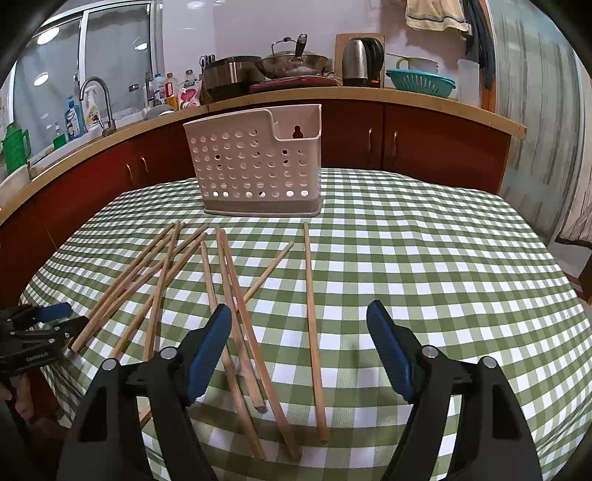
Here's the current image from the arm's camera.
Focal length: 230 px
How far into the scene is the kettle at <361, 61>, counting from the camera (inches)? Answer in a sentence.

Looking through the camera, the kettle at <361, 61> is about 23.0 in away.

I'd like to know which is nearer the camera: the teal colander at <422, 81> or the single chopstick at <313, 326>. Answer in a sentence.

Weighing the teal colander at <422, 81> against the single chopstick at <313, 326> for camera distance, the nearer is the single chopstick.

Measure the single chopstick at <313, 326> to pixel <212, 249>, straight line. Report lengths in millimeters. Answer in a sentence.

A string stretched from the single chopstick at <313, 326> to pixel <212, 249> would measure 159 mm.

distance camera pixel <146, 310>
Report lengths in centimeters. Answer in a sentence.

Pixel <146, 310> lies at roughly 18.4 cm from the camera.

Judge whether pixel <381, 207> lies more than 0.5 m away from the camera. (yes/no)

no

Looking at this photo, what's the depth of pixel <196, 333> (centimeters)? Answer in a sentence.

Pixel <196, 333> has a depth from the camera of 8.4 cm.

